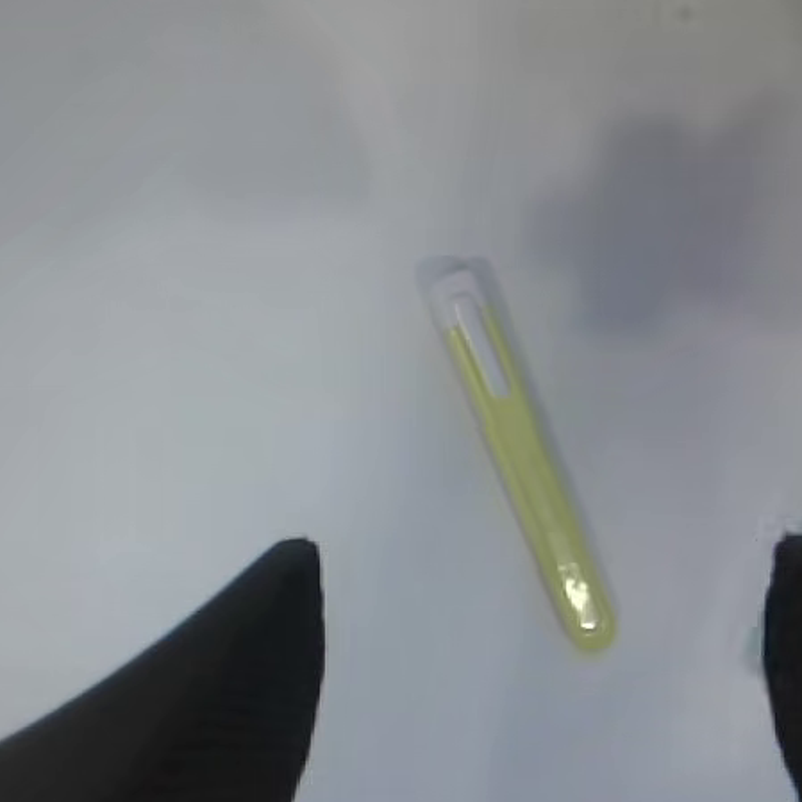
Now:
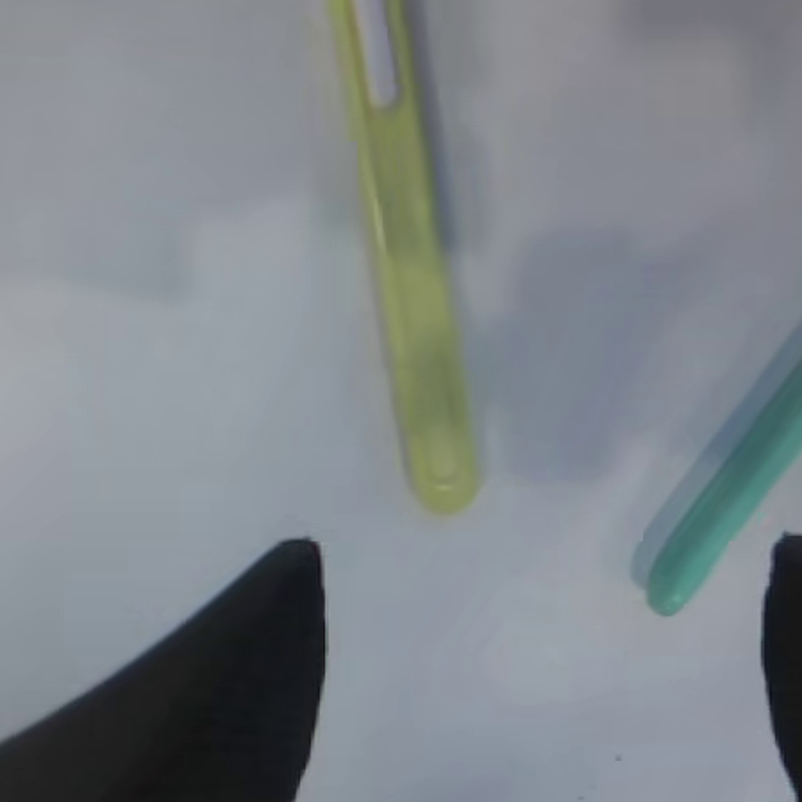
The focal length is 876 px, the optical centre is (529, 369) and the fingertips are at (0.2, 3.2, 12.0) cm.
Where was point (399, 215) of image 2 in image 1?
[521, 457]
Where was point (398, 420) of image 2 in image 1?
[546, 589]
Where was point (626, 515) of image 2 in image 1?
[736, 621]
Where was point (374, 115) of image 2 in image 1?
[494, 403]
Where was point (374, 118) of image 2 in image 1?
[495, 405]
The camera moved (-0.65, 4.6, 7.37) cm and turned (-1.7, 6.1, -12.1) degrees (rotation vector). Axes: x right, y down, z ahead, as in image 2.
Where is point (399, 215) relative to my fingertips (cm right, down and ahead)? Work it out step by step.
Same point in image 1: (521, 457)
Lens distortion: small
With the camera's turn undone = (521, 457) rotated by (1.7, -6.1, 12.1) degrees = (412, 418)
Shift in y = 418 - 215 = 203 px
Pixels from centre = 418 - 369 = 49 px
Depth = (focal length * move down - pixels from centre * move ahead) / shift = (876 * 4.6 - 49 * 7.37) / 203 = (4029.6 - 361.13) / 203 = 3668.47 / 203 = 18.1 cm
Right of the camera = (x - centre x) * depth / focal length = (399 - 529) * 18.1 / 876 = -2.7 cm
Down from the camera = (y - centre y) * depth / focal length = (215 - 369) * 18.1 / 876 = -3.2 cm
From the fingertips = (right, down, depth) - fingertips = (-2.7, -3.2, 18.1) - (0.2, 3.2, 12.0) = (-2.9, -6.4, 6.1) cm
Is that point where the fingertips would close? no
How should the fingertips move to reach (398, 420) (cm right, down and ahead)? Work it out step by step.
Same point in image 1: (546, 589)
Lens distortion: small
With the camera's turn undone = (546, 589) rotated by (1.7, -6.1, 12.1) degrees = (410, 552)
Shift in y = 552 - 420 = 132 px
Pixels from centre = 552 - 369 = 183 px
Depth = (focal length * move down - pixels from centre * move ahead) / shift = (876 * 4.6 - 183 * 7.37) / 132 = (4029.6 - 1348.71) / 132 = 2680.89 / 132 = 20.3 cm
Right of the camera = (x - centre x) * depth / focal length = (398 - 529) * 20.3 / 876 = -3.0 cm
Down from the camera = (y - centre y) * depth / focal length = (420 - 369) * 20.3 / 876 = 1.2 cm
From the fingertips = (right, down, depth) - fingertips = (-3.0, 1.2, 20.3) - (0.2, 3.2, 12.0) = (-3.2, -2.0, 8.3) cm
Is that point where the fingertips would close? no
